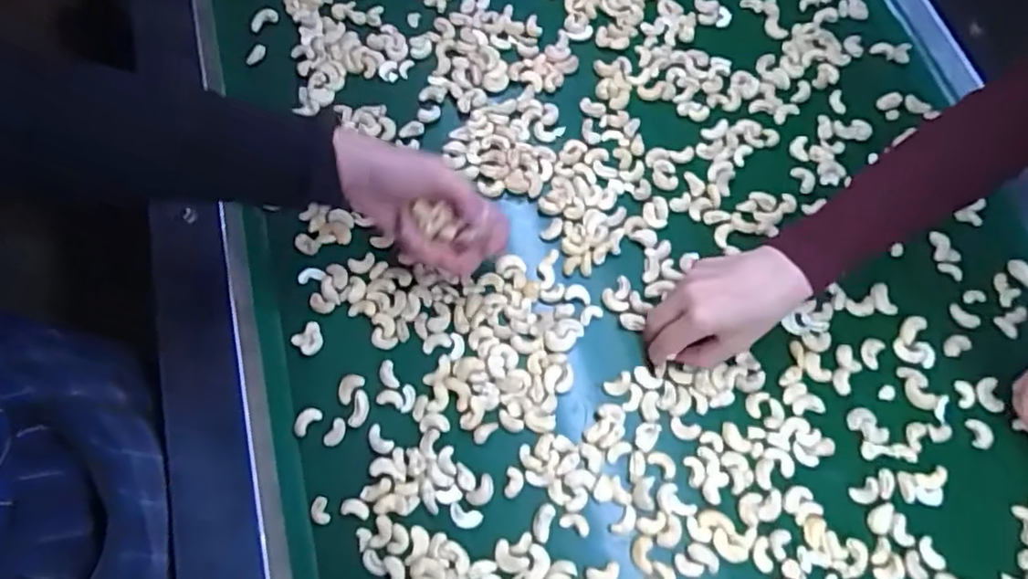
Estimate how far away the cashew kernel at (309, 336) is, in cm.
53.0
